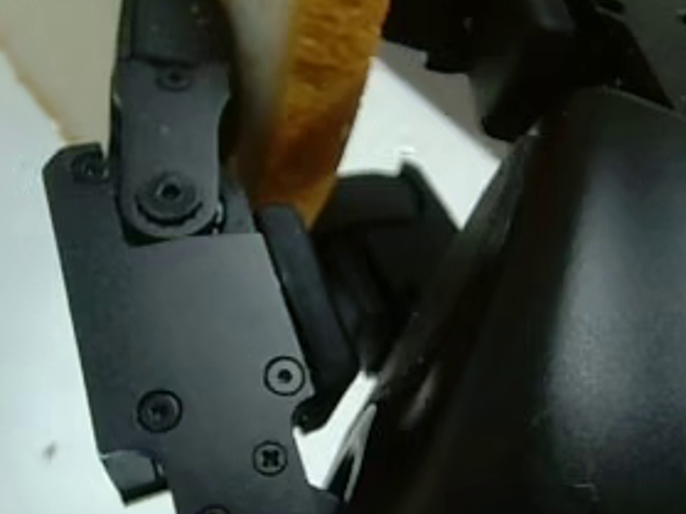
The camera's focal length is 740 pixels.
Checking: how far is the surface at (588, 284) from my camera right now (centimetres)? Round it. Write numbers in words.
Six centimetres.
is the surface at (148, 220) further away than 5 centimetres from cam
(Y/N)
Y.
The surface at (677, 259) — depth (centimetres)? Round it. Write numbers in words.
Seven centimetres.
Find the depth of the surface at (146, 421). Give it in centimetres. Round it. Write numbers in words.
Seven centimetres.
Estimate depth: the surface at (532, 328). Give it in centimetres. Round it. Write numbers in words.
Six centimetres.
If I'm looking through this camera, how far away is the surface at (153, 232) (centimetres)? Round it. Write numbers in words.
Eight centimetres.
